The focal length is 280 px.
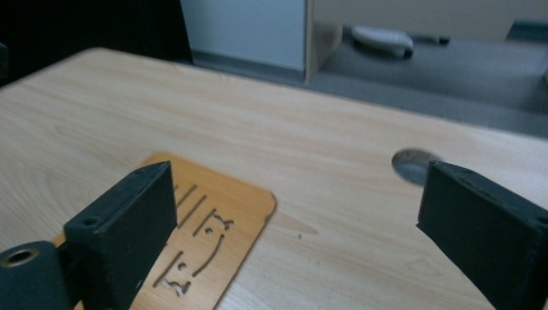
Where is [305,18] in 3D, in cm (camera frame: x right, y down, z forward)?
(15.5, -64.4, 132.3)

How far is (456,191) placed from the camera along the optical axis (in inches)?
2.97

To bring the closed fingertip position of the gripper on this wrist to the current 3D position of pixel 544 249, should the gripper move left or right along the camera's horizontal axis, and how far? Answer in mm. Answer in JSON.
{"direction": "right", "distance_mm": 44}

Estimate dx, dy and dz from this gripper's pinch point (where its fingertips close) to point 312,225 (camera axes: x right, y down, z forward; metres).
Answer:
(0.021, 0.048, 0.103)

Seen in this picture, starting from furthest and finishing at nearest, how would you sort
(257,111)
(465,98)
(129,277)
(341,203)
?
(465,98), (257,111), (341,203), (129,277)

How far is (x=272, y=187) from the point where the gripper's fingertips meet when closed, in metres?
0.135

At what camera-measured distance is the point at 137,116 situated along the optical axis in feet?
1.097

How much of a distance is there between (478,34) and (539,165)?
1103 mm

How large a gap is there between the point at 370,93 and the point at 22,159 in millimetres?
1410

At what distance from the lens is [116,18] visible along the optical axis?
52.37 inches

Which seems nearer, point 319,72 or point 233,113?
point 233,113

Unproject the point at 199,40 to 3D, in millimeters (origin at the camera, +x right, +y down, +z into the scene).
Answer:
(-446, -694, 1702)

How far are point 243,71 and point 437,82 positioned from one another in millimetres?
1064

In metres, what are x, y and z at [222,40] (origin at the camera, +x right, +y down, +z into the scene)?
(-0.291, -0.663, 1.626)

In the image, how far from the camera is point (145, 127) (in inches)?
12.57

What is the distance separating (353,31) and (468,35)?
0.796m

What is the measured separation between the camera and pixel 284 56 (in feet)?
4.950

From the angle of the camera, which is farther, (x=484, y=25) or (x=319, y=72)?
(x=319, y=72)

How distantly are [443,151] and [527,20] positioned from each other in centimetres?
112.9

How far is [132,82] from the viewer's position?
400 millimetres

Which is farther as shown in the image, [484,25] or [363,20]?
[363,20]

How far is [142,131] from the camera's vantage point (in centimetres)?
31.4

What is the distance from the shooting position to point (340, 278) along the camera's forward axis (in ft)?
0.608

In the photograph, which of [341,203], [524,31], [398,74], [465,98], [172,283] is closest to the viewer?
[172,283]

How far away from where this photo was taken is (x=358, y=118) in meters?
0.313

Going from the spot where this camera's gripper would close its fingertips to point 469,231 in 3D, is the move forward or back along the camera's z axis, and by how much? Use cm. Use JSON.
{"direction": "back", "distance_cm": 4.1}

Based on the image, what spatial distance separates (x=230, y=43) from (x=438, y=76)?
117.2 centimetres
